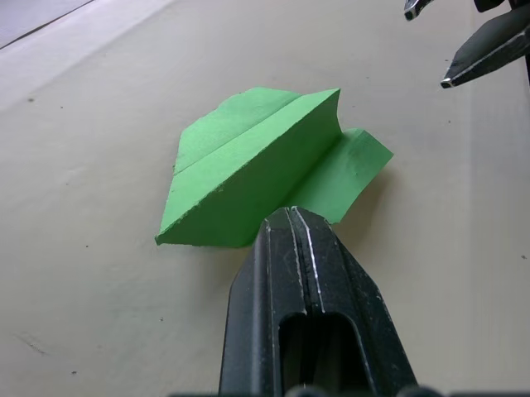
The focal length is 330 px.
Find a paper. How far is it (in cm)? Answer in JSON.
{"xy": [271, 150], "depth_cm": 14.2}
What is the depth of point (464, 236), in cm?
18.1
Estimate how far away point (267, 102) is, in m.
0.198
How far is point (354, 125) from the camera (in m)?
0.222
